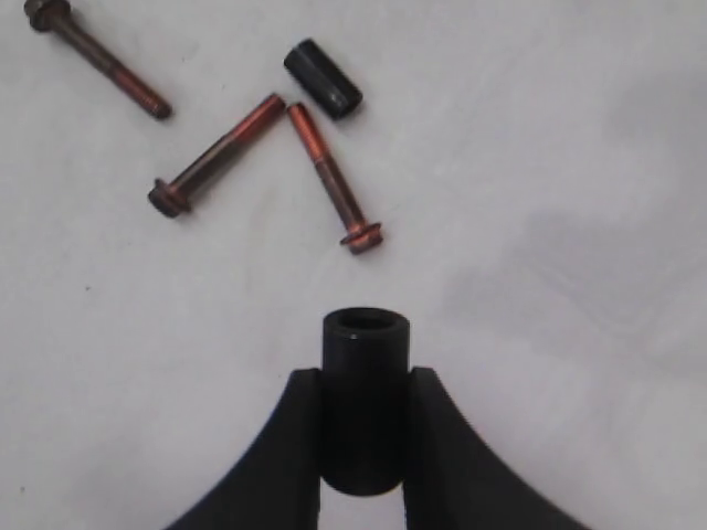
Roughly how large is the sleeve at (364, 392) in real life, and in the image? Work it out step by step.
Physical size: about 3.9 cm
Endpoints: (364, 307), (364, 496)
Size in the image = 496 - 307 = 189 px
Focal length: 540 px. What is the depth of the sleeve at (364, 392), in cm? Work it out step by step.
Depth = focal length * physical size / size in the image = 540 * 3.9 / 189 = 11.1 cm
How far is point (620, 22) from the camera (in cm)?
23.7
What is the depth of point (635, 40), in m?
0.237
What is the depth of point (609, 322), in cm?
24.5
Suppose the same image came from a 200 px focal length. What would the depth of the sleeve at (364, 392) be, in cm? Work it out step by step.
Depth = focal length * physical size / size in the image = 200 * 3.9 / 189 = 4.1 cm
